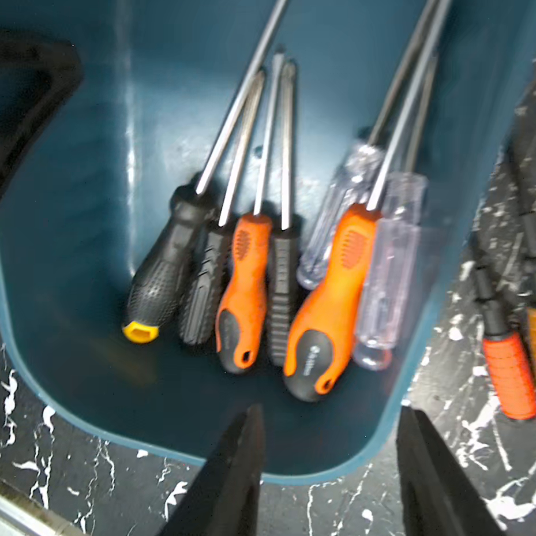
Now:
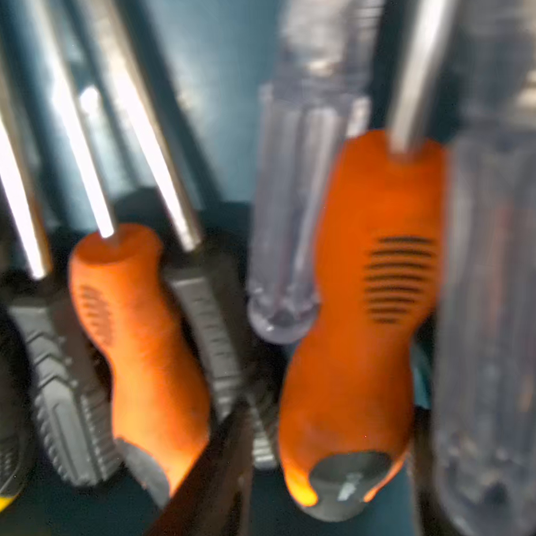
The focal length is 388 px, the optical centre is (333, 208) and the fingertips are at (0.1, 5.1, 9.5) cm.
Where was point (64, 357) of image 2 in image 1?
[215, 263]
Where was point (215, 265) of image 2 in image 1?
[292, 237]
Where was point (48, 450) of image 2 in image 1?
[184, 313]
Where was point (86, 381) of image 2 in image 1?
[217, 279]
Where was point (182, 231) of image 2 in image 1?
[283, 221]
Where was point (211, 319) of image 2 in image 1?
[283, 261]
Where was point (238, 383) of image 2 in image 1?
[283, 299]
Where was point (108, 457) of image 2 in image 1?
[207, 329]
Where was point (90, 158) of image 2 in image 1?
[261, 184]
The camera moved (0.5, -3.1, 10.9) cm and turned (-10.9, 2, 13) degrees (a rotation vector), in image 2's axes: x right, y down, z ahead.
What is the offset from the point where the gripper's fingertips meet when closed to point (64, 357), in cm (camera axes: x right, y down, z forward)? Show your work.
Match in image 1: (215, 263)
Lens distortion: small
Corrected for the turn = (215, 263) rotated by (10.9, -2, -13) degrees = (209, 216)
Shift in x = 209 - 64 = 145 px
Pixels from centre = 209 - 333 = -124 px
Depth = (focal length * move right - pixels from centre * move ahead) / shift = (388 * 0.5 - (-124) * 10.9) / 145 = (194 - (-1351.6)) / 145 = 1545.6 / 145 = 10.7 cm
Right of the camera ~ -7.4 cm
Down from the camera ~ 3.8 cm
From the fingertips = (right, down, depth) - fingertips = (-7.4, 3.8, 10.7) - (0.1, 5.1, 9.5) = (-7.5, -1.3, 1.2) cm
Between the fingers? no
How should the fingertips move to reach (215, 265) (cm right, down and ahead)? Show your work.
Match in image 1: (292, 237)
Lens distortion: small
Corrected for the turn = (292, 237) rotated by (10.9, -2, -13) degrees = (277, 174)
Shift in y = 174 - 265 = -91 px
Pixels from centre = 174 - 208 = -34 px
Depth = (focal length * move down - pixels from centre * move ahead) / shift = (388 * (-3.1) - (-34) * 10.9) / (-91) = (-1202.8 - (-370.6)) / (-91) = -832.2 / (-91) = 9.1 cm
Right of the camera = (x - centre x) * depth / focal length = (215 - 333) * 9.1 / 388 = -2.8 cm
Down from the camera = (y - centre y) * depth / focal length = (265 - 208) * 9.1 / 388 = 1.3 cm
From the fingertips = (right, down, depth) - fingertips = (-2.8, 1.3, 9.1) - (0.1, 5.1, 9.5) = (-2.9, -3.8, -0.4) cm
Between the fingers? no
